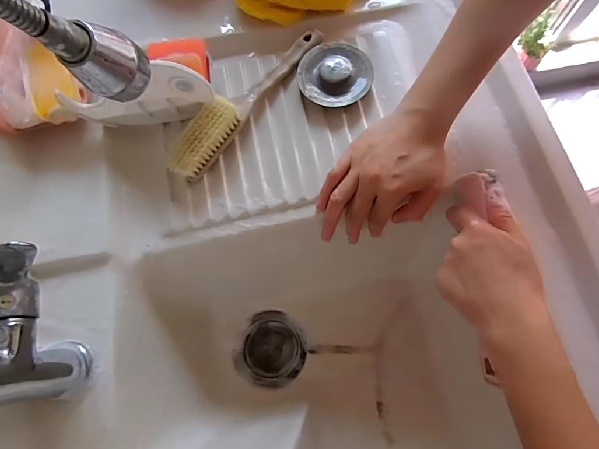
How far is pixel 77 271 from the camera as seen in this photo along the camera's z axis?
0.364m

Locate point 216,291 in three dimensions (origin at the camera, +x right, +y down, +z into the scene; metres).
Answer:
(-0.120, 0.097, 0.521)

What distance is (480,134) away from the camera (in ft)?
1.225

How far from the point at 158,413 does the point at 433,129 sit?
1.367 ft

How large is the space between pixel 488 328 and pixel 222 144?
313 mm

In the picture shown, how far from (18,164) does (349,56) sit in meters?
0.368

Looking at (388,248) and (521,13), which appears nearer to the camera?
(521,13)

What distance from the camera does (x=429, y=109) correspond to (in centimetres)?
32.6

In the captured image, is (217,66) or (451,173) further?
(217,66)

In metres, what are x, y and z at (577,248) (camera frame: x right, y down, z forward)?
(0.257, 0.022, 0.315)

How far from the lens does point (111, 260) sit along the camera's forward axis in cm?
36.6

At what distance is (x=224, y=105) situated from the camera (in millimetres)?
370

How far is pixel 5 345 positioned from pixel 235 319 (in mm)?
292

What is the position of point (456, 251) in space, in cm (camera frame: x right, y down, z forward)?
(15.0, 2.5, 33.1)

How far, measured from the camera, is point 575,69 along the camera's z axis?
1345 mm

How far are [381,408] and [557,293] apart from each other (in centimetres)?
29.1

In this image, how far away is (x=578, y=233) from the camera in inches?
12.45

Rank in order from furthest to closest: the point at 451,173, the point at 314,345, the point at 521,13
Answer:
the point at 314,345 > the point at 451,173 > the point at 521,13

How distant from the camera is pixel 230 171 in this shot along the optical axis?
392 mm

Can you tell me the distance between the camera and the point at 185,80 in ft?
1.180

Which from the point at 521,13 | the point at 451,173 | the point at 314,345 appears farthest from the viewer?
the point at 314,345

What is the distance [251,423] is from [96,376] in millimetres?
197

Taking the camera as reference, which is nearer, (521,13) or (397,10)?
(521,13)
